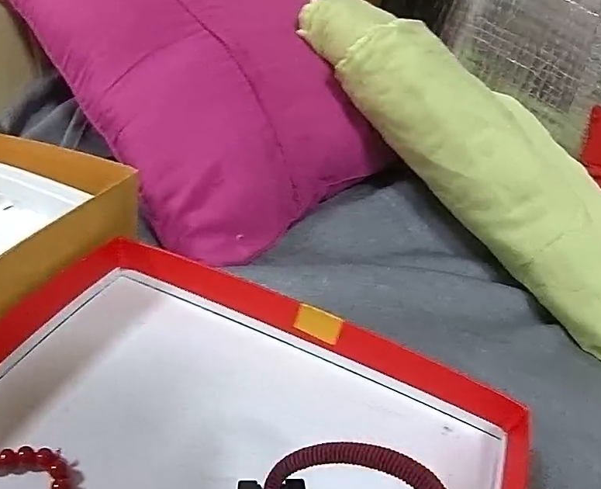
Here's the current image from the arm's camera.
i need the depth for the point at (416, 148)
16 in.
i need the depth for the point at (123, 209)
11 in.
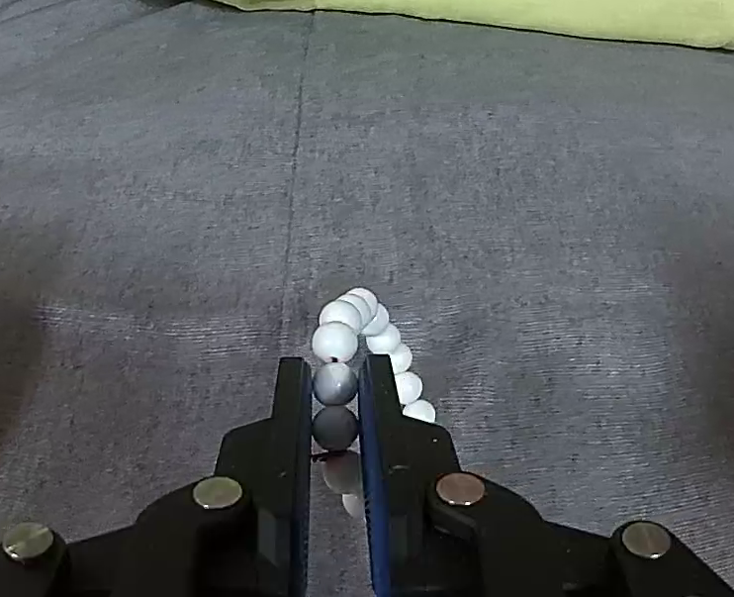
i need the depth for the point at (502, 60)
12 in.
i need the depth for the point at (64, 449)
6 in.
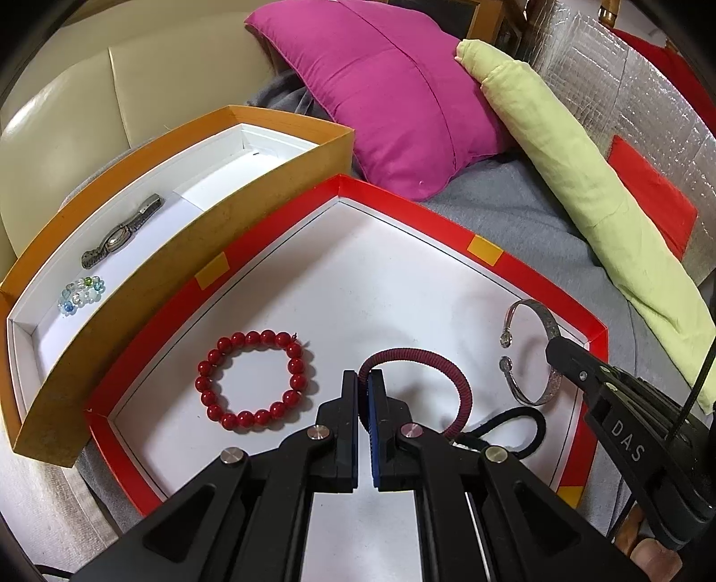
i need the depth for the point at (160, 294)
5 in.
i need the depth for the point at (436, 430)
5 in.
